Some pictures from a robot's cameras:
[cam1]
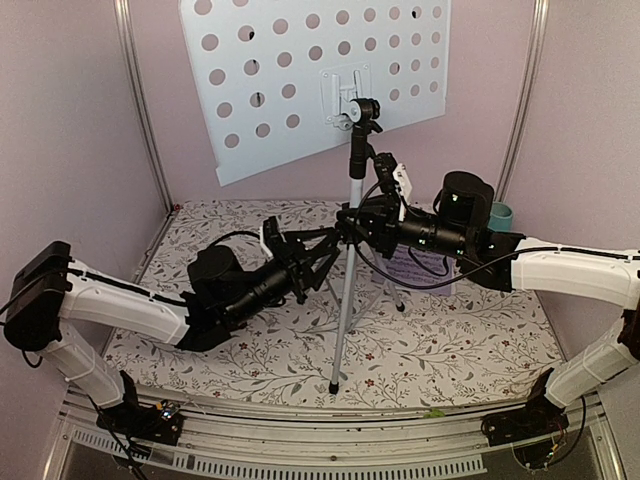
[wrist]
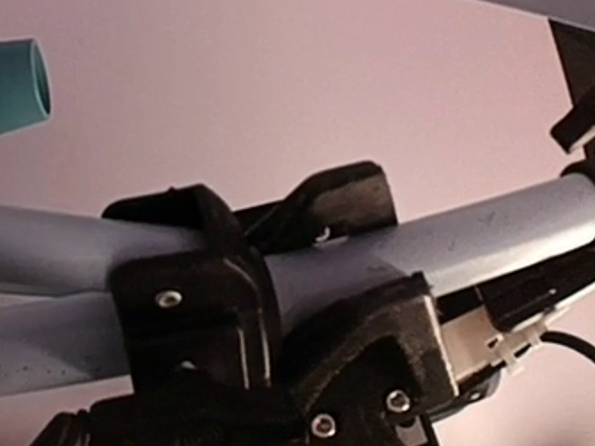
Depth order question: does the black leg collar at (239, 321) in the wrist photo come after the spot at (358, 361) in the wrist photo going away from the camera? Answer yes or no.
No.
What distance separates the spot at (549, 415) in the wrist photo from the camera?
Roughly 80.1 centimetres.
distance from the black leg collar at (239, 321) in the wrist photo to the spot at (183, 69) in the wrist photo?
Roughly 65.5 centimetres.
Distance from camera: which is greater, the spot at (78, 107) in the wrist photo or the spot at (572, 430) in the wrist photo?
The spot at (572, 430) in the wrist photo.
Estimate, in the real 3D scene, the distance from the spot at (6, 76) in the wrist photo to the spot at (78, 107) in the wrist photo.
Roughly 25.8 centimetres.
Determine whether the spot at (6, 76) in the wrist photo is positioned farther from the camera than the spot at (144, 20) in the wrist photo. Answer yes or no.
No.
